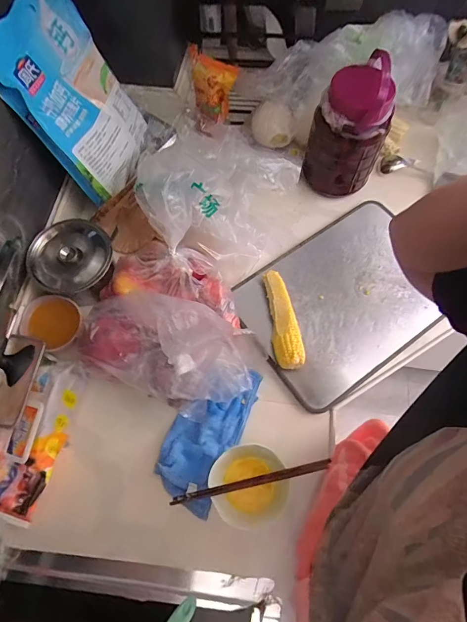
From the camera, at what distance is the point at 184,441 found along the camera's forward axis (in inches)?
24.96

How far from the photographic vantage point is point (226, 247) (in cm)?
68.2

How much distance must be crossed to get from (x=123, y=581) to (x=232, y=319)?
1.474 ft

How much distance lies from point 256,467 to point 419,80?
2.708ft

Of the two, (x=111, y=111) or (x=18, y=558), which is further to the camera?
(x=111, y=111)

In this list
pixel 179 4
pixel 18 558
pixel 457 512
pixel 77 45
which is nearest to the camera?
pixel 457 512

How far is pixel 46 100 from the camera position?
25.25 inches

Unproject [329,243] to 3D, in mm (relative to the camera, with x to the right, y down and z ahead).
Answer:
(200, -141, 772)

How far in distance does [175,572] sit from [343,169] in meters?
0.773

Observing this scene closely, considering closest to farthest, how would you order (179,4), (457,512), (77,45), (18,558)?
1. (457,512)
2. (18,558)
3. (77,45)
4. (179,4)

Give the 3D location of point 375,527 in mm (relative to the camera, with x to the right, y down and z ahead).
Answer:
(120, 183, 312)

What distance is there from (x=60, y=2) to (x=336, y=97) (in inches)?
20.65

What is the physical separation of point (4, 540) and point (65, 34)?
882mm

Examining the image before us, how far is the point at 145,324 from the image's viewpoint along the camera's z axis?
0.619 m

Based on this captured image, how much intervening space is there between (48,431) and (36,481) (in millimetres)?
81

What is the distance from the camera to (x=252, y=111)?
2.838ft

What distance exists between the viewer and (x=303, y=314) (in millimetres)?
710

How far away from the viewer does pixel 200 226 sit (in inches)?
25.51

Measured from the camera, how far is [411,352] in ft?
2.225

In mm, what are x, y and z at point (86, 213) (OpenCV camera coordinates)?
(-332, -219, 832)

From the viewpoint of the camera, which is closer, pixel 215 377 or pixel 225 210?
pixel 215 377

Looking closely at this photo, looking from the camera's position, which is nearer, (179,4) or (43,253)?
(43,253)

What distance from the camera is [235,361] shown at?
1.923 feet
